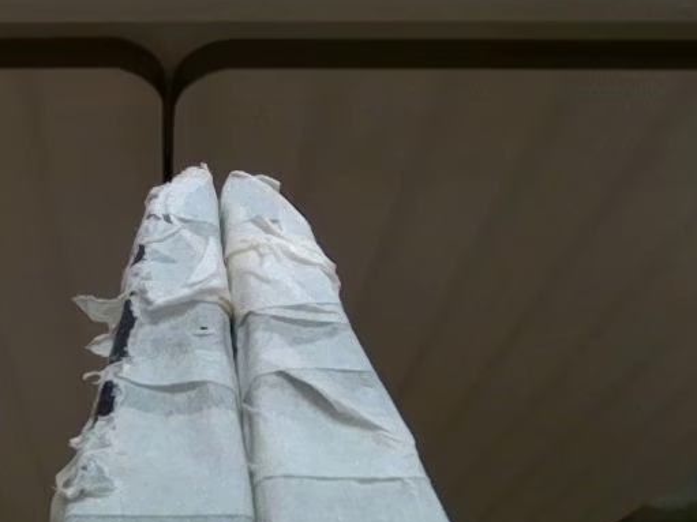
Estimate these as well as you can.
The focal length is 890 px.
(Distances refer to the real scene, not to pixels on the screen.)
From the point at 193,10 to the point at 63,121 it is 65 millimetres.
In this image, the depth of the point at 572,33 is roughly 295 millimetres.
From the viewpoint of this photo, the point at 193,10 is 255 millimetres away.
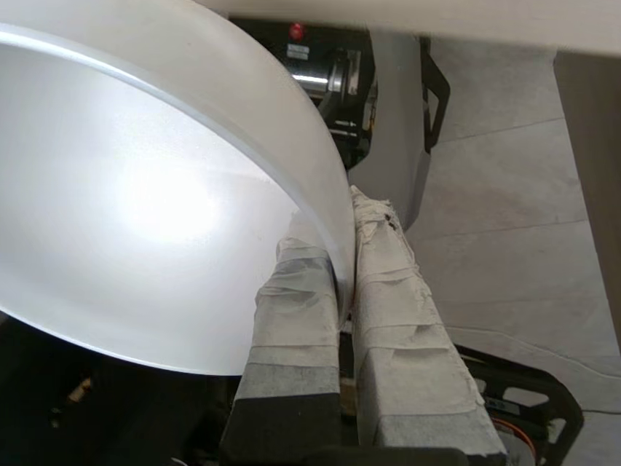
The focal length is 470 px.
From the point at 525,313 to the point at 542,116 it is 895 millimetres.
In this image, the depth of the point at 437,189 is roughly 1344 millimetres.
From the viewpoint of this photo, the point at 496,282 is 1629 millimetres away.
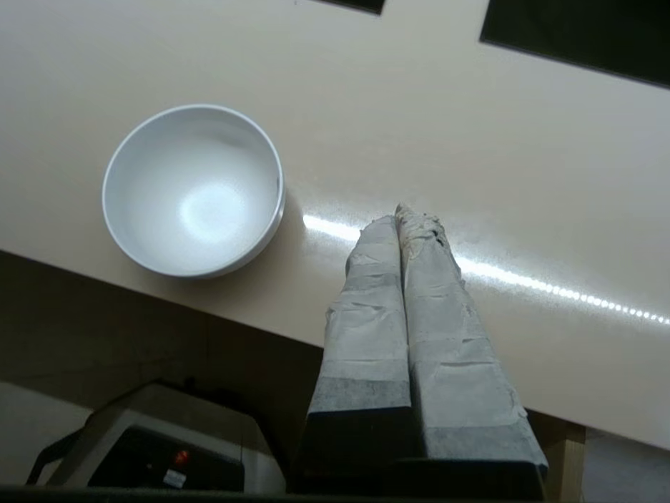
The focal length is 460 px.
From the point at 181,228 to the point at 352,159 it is 136 millimetres.
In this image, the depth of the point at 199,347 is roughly 1337 millimetres.
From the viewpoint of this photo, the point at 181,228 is 330 millimetres away.
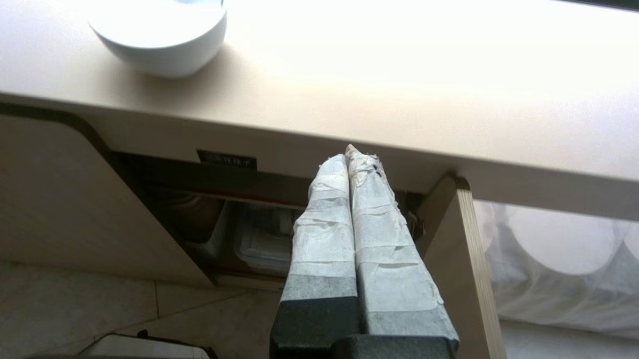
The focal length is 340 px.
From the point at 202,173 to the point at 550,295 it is 911 millimetres.
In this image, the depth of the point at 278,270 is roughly 1027 millimetres.
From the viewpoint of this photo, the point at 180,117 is 311 millimetres away.
